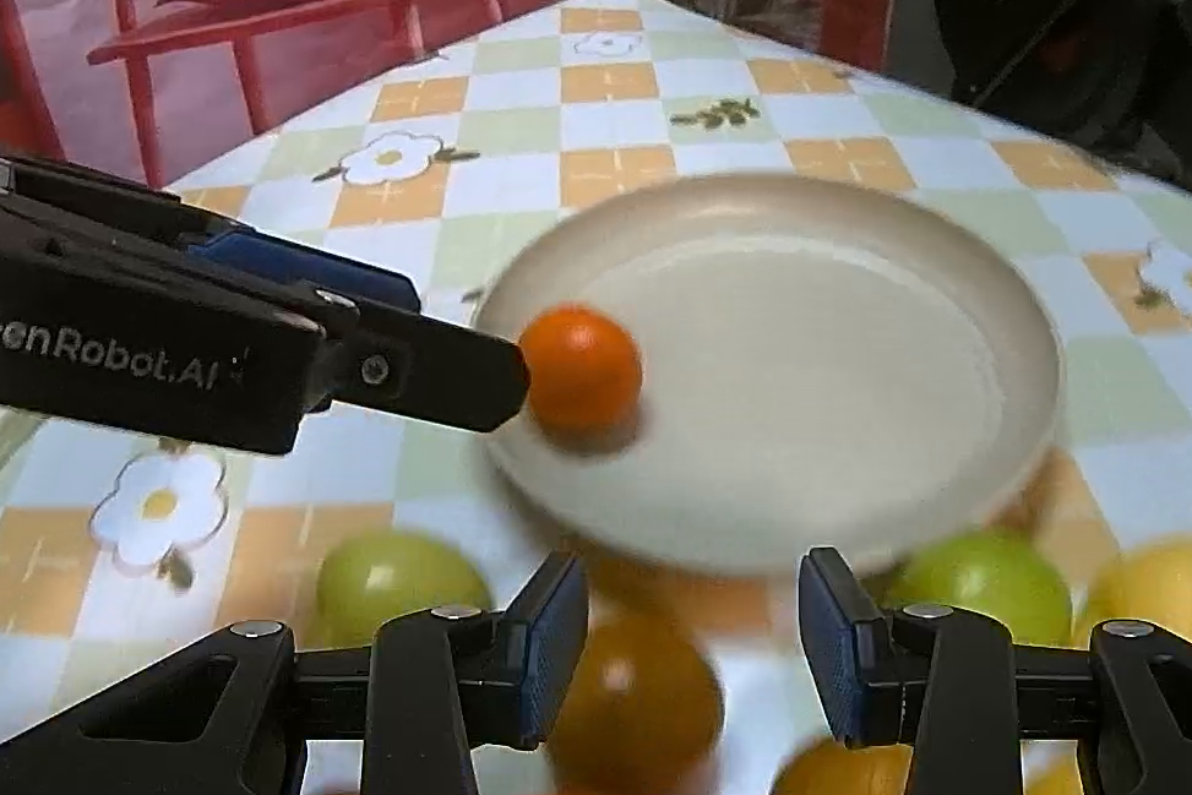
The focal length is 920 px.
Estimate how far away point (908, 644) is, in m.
0.103
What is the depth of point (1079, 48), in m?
1.137
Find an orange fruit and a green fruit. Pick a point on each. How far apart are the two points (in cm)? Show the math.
Orange fruit: pixel (582, 359), depth: about 27.9 cm
Green fruit: pixel (990, 570), depth: about 20.6 cm
Offset in the image plane: about 11.6 cm
Depth offset = 27.9 - 20.6 = 7.3 cm
Straight-line distance = sqrt(offset in the image plane^2 + depth offset^2) = sqrt(11.6^2 + 7.3^2) = 13.7 cm
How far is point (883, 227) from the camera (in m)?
0.357
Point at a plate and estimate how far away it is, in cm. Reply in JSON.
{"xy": [854, 370], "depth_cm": 31.4}
